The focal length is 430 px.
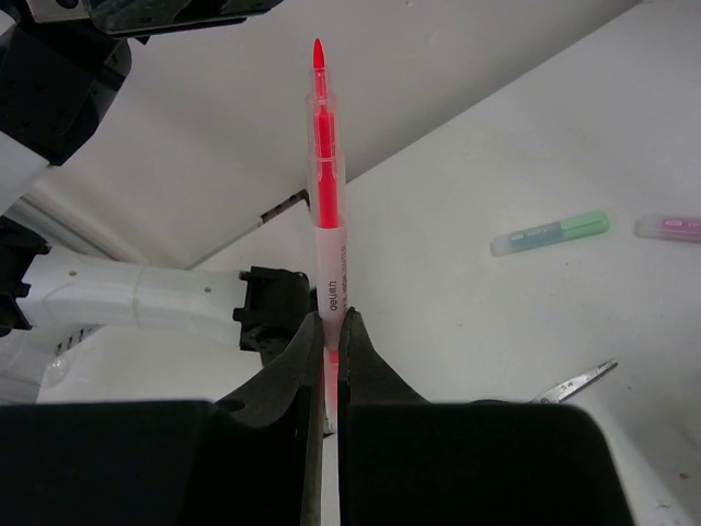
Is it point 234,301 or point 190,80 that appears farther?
point 190,80

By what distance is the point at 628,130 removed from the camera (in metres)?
0.507

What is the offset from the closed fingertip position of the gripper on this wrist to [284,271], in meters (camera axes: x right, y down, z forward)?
(-0.066, -0.014, 0.301)

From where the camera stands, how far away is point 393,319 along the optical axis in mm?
517

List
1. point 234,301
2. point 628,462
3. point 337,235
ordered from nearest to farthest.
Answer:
point 337,235 → point 628,462 → point 234,301

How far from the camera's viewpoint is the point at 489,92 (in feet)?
2.307

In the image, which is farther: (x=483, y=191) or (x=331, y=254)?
(x=483, y=191)

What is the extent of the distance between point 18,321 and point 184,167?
352mm

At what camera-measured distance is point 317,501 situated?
81mm

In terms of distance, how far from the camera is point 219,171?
0.687 metres

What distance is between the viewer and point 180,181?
68.3 centimetres

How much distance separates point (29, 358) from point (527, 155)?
0.929 m

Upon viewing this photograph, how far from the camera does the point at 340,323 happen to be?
13.2 cm

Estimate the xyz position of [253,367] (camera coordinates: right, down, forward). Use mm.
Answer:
(-132, 136, 577)

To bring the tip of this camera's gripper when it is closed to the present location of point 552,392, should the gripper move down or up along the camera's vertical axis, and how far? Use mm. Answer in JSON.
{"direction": "down", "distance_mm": 95}

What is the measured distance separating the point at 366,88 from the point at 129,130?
0.349 meters

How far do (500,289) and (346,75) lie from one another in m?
0.384

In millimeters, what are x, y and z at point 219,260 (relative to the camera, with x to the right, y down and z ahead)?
(-231, -10, 752)

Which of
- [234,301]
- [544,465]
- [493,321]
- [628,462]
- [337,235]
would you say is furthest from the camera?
[493,321]

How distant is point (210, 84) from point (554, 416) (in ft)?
2.153

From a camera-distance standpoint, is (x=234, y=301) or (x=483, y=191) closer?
(x=234, y=301)

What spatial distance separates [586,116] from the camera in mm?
548

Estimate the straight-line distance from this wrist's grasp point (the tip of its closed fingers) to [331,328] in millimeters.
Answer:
19

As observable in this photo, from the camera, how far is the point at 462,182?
587mm

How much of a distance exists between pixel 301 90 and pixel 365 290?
30.8 centimetres

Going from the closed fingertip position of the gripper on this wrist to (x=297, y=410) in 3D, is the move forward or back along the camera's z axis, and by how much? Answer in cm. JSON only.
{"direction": "back", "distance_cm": 7.8}

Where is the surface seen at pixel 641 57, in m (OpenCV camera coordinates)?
(0.377, -0.272, 0.559)
